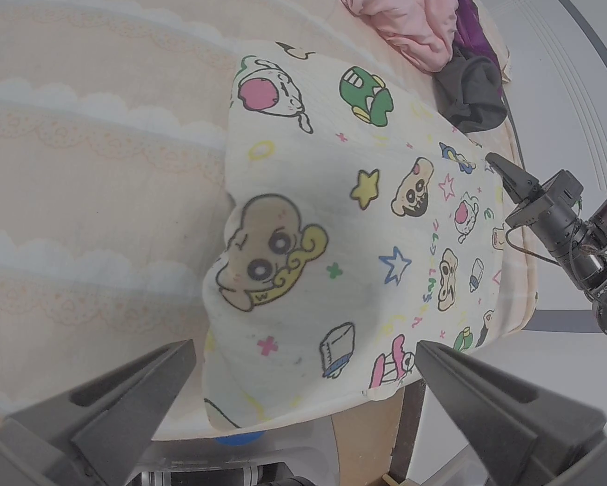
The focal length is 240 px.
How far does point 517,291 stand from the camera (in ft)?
1.53

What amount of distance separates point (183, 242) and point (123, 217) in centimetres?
3.0

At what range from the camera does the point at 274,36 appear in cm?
14.3

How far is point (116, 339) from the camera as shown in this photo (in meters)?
0.09

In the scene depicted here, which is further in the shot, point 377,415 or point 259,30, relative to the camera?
point 377,415

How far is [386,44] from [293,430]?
1.808 ft

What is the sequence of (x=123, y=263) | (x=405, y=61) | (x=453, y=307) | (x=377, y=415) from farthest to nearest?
(x=377, y=415) → (x=405, y=61) → (x=453, y=307) → (x=123, y=263)

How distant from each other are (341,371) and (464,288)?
0.513 ft

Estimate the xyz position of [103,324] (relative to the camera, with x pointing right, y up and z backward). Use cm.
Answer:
(-8.8, -3.7, -8.5)

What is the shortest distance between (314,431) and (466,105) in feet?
1.76

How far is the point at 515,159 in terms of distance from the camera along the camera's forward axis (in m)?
0.56

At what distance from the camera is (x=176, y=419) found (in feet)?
0.33

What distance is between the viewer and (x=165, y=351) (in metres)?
0.08

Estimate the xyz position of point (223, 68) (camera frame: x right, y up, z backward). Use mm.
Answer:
(-50, 107, -123)

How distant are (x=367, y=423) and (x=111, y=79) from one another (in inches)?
42.17

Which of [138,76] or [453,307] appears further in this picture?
[453,307]

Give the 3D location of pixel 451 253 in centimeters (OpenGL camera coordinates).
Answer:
(12.5, -1.0, -18.4)

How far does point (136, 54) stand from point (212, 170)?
0.276 feet

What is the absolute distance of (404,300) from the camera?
14.2cm

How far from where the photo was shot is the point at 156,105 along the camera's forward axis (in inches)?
4.03

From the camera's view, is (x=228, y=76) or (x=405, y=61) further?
(x=405, y=61)

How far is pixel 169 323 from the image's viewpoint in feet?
0.33

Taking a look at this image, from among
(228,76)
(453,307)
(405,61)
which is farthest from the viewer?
(405,61)
